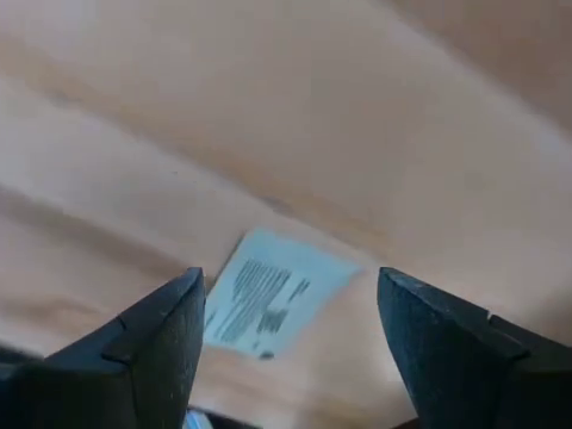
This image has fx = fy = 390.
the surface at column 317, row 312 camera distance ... 14.6cm
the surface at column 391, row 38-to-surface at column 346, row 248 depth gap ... 4.3cm
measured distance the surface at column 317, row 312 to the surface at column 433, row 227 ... 5.6cm
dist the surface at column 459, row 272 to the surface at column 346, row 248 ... 3.7cm
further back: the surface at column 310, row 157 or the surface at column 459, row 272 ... the surface at column 459, row 272
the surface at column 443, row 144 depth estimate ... 9.4cm
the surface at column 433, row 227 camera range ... 11.1cm
